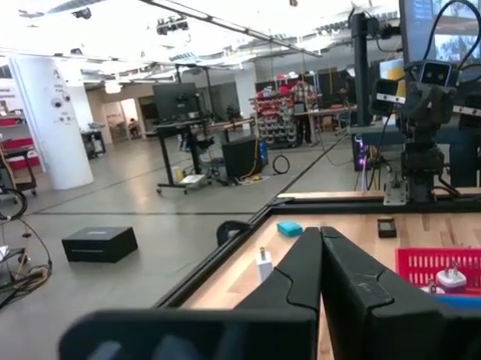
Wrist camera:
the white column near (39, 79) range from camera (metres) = 4.45
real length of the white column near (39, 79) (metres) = 1.87
